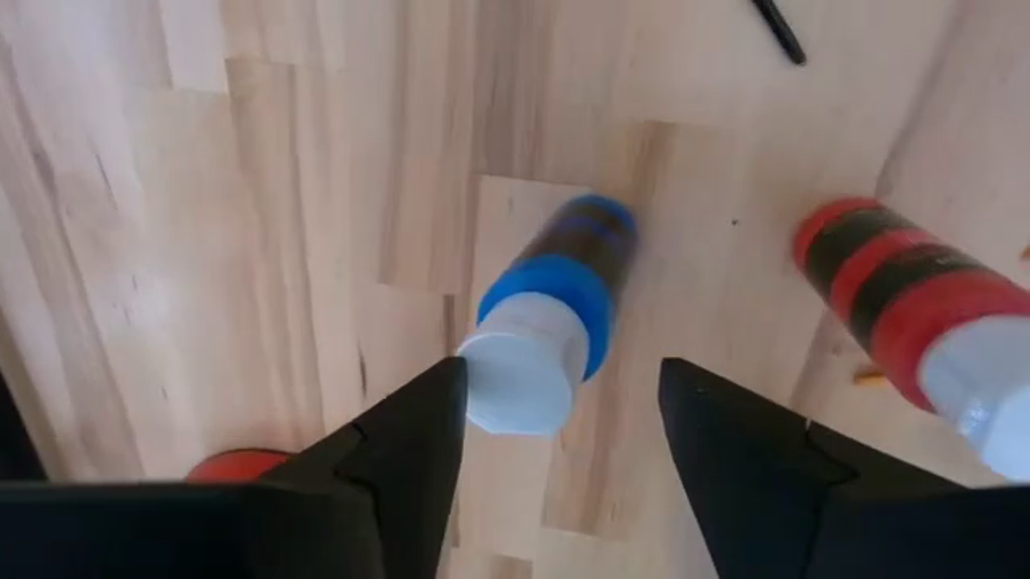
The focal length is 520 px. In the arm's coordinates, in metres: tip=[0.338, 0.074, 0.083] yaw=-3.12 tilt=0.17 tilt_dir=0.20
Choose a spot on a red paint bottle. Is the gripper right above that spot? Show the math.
Red paint bottle: pixel (902, 319)
Spot straight below the gripper: (567, 385)
Gap right in the picture ≈ 0.077 m
Gap up in the picture ≈ 0.006 m
Picture right, in the arm's axes = (cos(yaw), sin(yaw)) = (cos(-3.12), sin(-3.12)) = (-1.000, -0.022)
Picture up, in the arm's axes = (-sin(yaw), cos(yaw)) = (0.022, -1.000)
Move = gap right · picture right + gap up · picture up = 0.077 · (-1.000, -0.022) + 0.006 · (0.022, -1.000) = (-0.077, -0.008) m
New position = tip + move = (0.338, 0.074) + (-0.077, -0.008) = (0.261, 0.066) m
Length of the move = √((-0.077)² + (-0.008)²) = 0.077 m
Lined up (within 0.02 m)? 0.077 ≥ 0.02, so no
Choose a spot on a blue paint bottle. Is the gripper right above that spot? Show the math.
Blue paint bottle: pixel (544, 319)
Spot straight below the gripper: (567, 385)
Gap right in the picture ≈ -0.005 m
Gap up in the picture ≈ 0.013 m
Picture right, in the arm's axes = (cos(yaw), sin(yaw)) = (cos(-3.12), sin(-3.12)) = (-1.000, -0.022)
Picture up, in the arm's axes = (-sin(yaw), cos(yaw)) = (0.022, -1.000)
Move = gap right · picture right + gap up · picture up = -0.005 · (-1.000, -0.022) + 0.013 · (0.022, -1.000) = (0.005, -0.013) m
New position = tip + move = (0.338, 0.074) + (0.005, -0.013) = (0.343, 0.061) m
Length of the move = √(0.005² + (-0.013)²) = 0.014 m
Lined up (within 0.02 m)? 0.014 < 0.02, so yes
